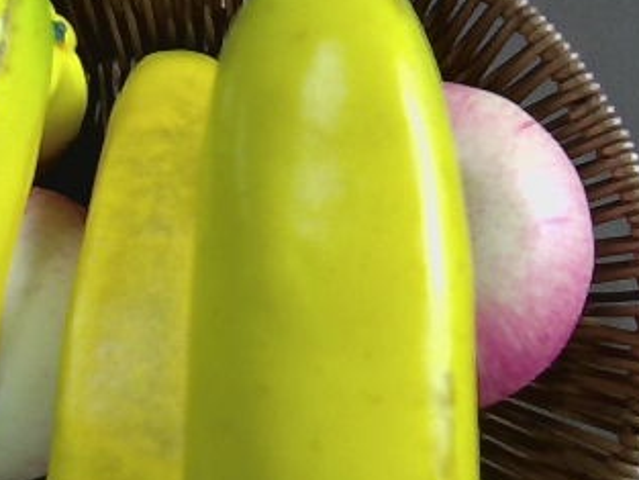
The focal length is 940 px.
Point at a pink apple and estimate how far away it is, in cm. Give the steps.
Position in the image: (529, 213)
Endpoints: (512, 102), (542, 370)
Apparent size = √((542 - 512)² + (370 - 102)²) = 270 px
True size ≈ 6.0 cm
Distance = focal length · true size / apparent size = 940 · 6.0 / 270 = 20.9 cm
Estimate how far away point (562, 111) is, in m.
0.241
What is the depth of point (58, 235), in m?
0.235
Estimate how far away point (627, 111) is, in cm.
27.1
